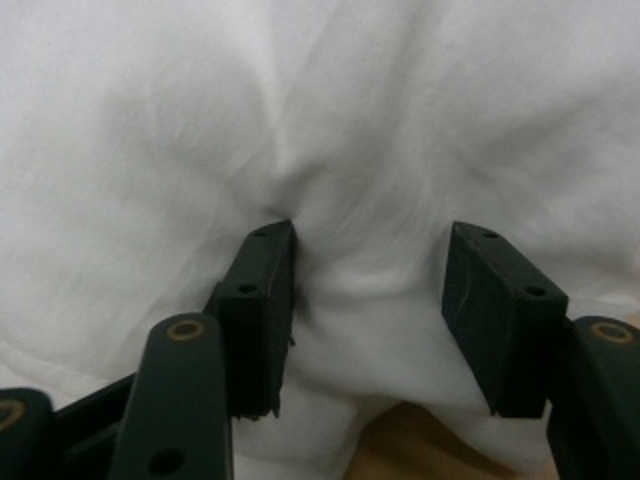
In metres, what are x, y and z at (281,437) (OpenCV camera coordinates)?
(-0.009, 0.044, 0.098)

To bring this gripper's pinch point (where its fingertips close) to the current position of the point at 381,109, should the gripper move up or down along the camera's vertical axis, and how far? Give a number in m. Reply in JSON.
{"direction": "up", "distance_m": 0.038}

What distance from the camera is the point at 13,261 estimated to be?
0.120 m

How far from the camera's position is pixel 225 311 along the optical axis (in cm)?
7.3

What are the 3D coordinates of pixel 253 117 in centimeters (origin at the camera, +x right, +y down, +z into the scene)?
(-1.7, -3.1, 11.0)

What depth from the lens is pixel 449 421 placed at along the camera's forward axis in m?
0.098

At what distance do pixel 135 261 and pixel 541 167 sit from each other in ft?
0.352

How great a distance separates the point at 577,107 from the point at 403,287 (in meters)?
0.059

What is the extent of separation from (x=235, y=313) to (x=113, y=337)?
6.0 cm

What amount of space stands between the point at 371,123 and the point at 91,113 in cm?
7.9

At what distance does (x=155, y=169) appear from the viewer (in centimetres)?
11.7

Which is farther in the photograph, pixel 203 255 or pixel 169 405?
pixel 203 255

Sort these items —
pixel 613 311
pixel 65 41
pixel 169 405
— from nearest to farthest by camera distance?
pixel 169 405, pixel 613 311, pixel 65 41

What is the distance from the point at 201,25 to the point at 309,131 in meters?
0.043

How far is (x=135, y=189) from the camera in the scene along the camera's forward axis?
118 millimetres

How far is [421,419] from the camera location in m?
0.113

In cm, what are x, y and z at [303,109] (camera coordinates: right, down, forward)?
(-0.4, -3.2, 10.6)

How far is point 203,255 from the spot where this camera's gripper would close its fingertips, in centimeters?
4.2

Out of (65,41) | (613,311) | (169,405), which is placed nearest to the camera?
(169,405)

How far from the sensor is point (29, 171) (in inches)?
4.93

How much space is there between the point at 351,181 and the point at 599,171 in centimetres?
6.0

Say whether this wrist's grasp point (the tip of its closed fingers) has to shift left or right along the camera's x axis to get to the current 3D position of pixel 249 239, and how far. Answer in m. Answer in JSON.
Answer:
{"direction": "left", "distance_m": 0.026}

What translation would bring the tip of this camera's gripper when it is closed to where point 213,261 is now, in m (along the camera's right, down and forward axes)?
(-0.039, -0.001, 0.004)

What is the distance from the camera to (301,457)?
98 mm

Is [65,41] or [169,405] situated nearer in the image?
[169,405]

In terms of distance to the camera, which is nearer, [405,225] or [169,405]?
[169,405]

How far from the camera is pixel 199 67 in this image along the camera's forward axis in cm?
11.2
